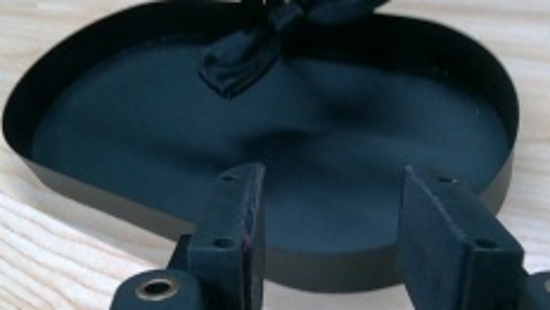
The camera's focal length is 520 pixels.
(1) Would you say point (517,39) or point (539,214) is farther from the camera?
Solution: point (517,39)
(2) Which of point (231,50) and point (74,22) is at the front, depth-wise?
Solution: point (231,50)
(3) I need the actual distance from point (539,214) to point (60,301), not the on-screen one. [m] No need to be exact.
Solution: roughly 0.21 m
